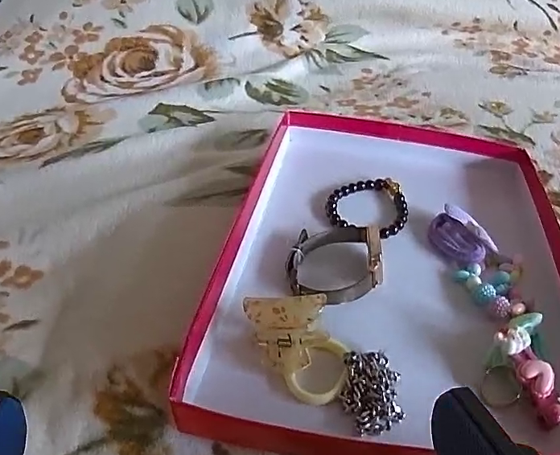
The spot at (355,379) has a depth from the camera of 23.1 cm.
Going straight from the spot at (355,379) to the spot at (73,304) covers 18.8 cm.
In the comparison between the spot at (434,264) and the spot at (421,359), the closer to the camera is the spot at (421,359).
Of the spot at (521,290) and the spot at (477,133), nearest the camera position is the spot at (521,290).
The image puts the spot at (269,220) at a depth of 34.1 cm.
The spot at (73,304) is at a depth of 30.3 cm.
